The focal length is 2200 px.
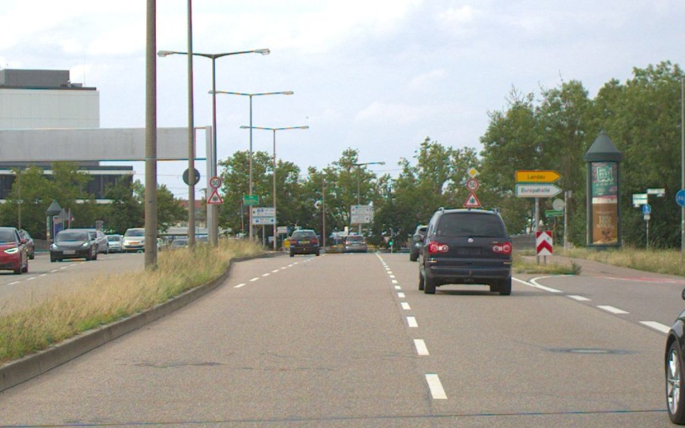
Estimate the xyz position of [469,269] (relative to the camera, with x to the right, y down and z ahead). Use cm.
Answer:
(249, 107, 4301)

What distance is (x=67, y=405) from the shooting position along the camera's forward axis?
56.0 feet

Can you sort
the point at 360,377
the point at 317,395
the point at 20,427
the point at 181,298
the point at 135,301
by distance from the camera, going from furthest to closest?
the point at 181,298
the point at 135,301
the point at 360,377
the point at 317,395
the point at 20,427

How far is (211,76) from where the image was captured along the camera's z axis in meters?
75.4

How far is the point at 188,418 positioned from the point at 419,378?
5096mm

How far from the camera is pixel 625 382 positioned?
20663 mm

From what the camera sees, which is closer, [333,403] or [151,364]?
[333,403]

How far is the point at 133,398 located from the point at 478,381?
12.9ft

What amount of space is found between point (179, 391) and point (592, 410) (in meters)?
3.60

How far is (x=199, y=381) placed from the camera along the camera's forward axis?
19918mm

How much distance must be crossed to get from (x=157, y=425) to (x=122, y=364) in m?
5.93

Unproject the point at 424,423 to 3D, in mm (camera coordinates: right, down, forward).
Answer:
(598, 1516, 16033)

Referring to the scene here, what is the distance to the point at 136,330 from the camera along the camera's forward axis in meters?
26.6

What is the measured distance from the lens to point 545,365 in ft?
74.2

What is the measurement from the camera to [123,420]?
15.9m

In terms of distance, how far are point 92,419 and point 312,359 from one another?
7.48m

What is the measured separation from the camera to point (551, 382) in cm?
2065

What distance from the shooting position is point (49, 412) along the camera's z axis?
1642cm

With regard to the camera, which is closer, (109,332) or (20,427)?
(20,427)

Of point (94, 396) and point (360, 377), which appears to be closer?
point (94, 396)

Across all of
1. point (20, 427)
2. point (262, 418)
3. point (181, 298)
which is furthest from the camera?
point (181, 298)

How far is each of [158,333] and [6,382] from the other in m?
10.0

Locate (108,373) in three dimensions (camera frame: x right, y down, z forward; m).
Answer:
(-2.18, 1.47, 20.46)
